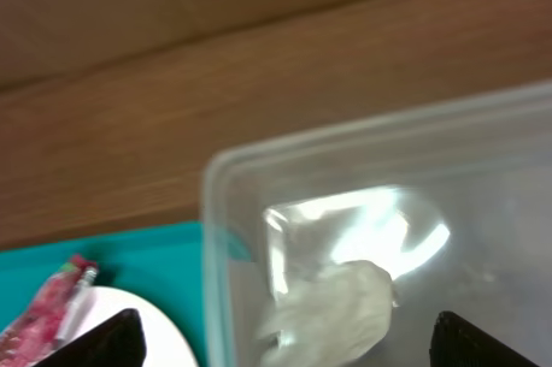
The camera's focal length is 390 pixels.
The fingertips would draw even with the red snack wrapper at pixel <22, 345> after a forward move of 145 mm.
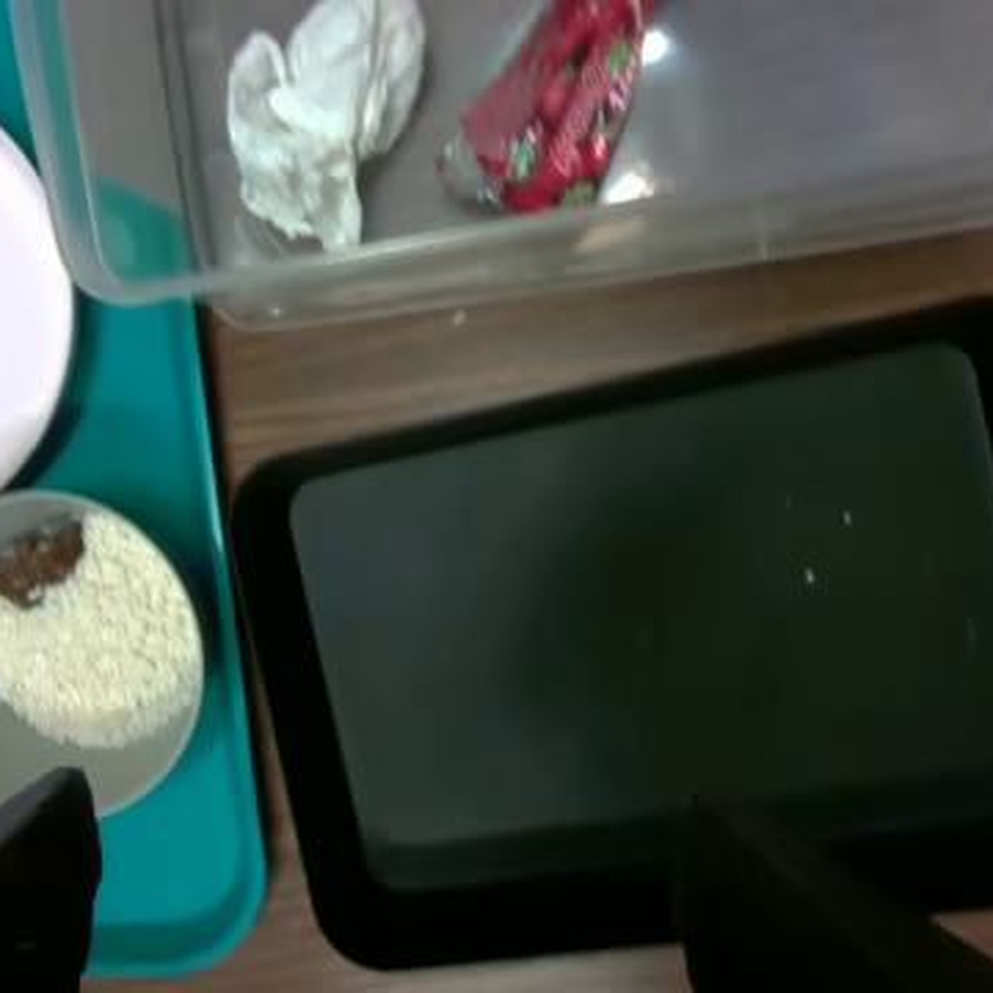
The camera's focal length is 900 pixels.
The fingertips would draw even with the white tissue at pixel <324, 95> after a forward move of 244 mm.
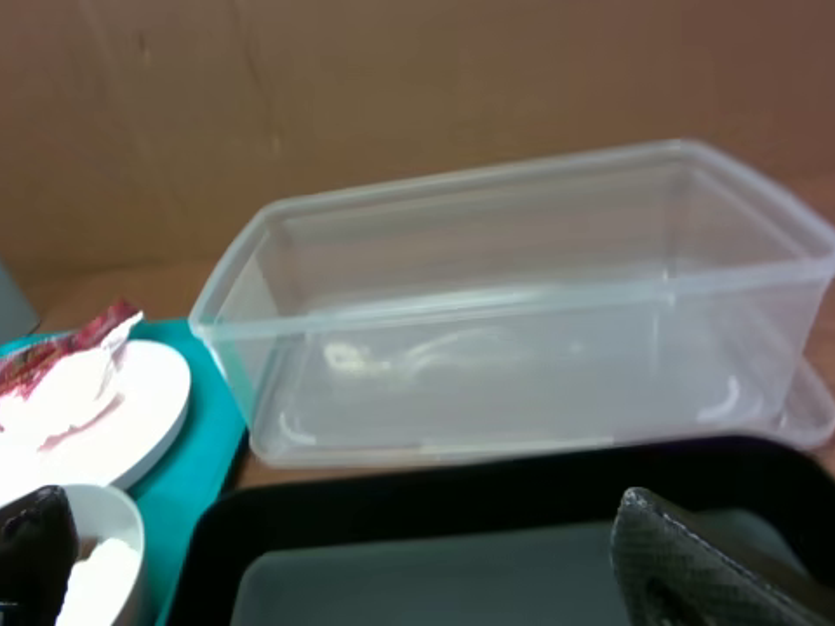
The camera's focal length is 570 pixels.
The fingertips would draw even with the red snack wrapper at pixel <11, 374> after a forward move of 293 mm.
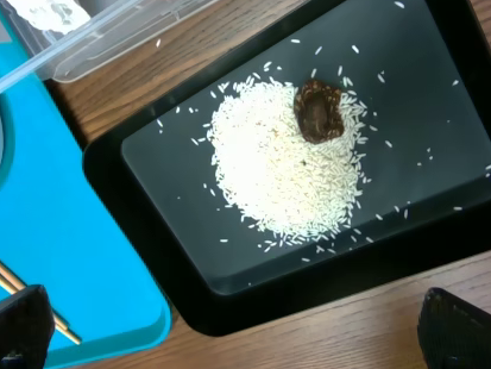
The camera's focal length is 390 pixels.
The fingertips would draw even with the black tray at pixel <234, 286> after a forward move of 195 mm.
